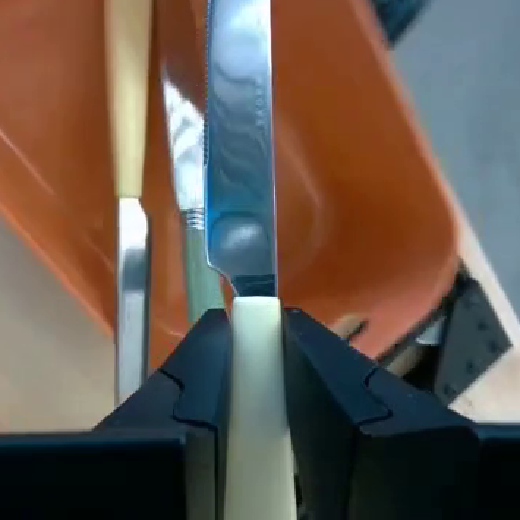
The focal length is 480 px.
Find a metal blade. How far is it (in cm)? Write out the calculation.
Location: (238, 134)
Opposite edges: (207, 145), (271, 143)
Size in the image = sqrt((271 - 207)^2 + (145 - 143)^2) = 64 px
Actual size: about 1.4 cm
Depth = focal length * actual size / size in the image = 480 * 1.4 / 64 = 10.5 cm
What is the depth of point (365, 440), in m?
0.060
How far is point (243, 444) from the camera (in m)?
0.092
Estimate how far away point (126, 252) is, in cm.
19.2
